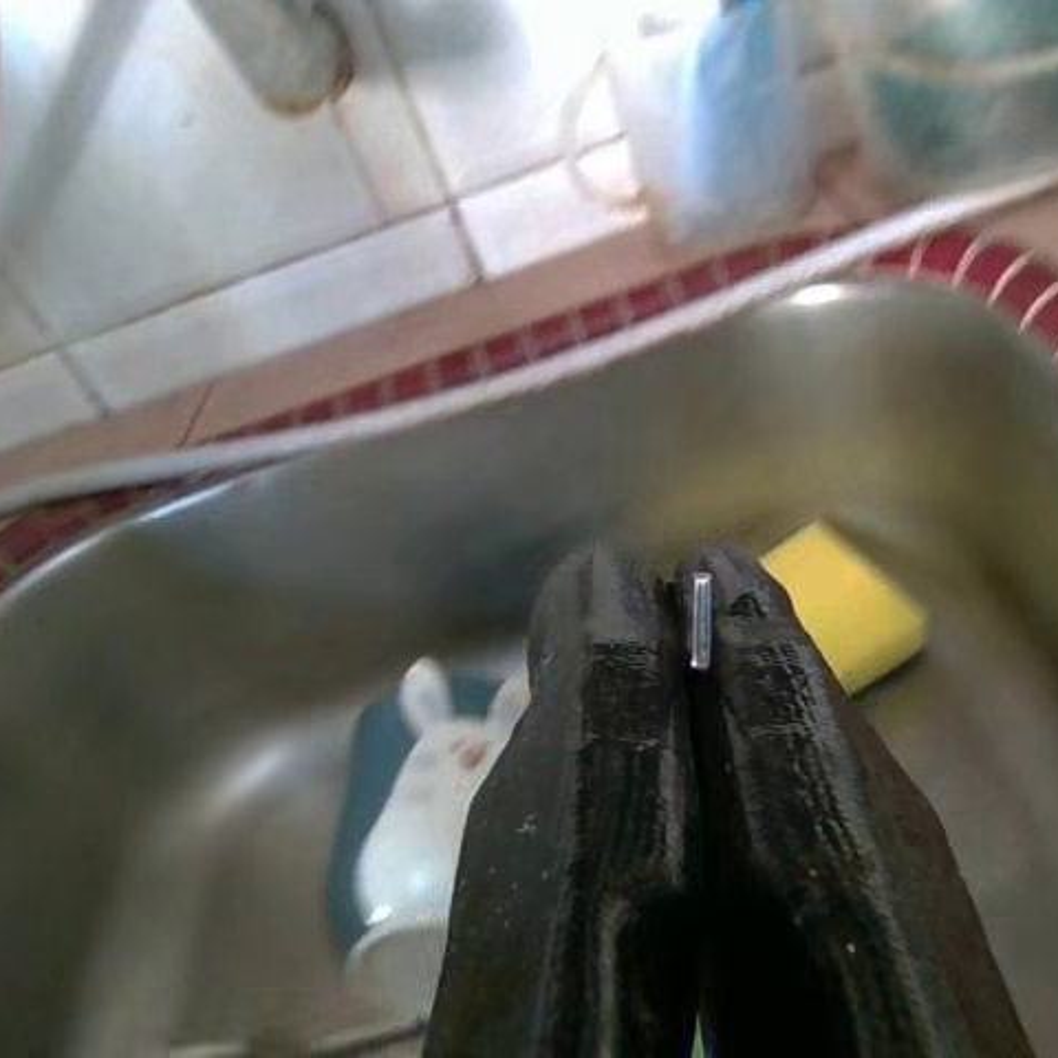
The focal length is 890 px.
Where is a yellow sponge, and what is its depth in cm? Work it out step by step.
Position in the image: (838, 598)
Endpoints: (802, 527), (895, 669)
Apparent span = √((895 - 802)² + (669 - 527)²) = 170 px
Actual span ≈ 7.1 cm
Depth = focal length · actual span / apparent span = 890 · 7.1 / 170 = 37.2 cm
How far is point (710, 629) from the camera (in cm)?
8.1
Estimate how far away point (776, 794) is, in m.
0.063
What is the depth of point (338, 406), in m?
0.348
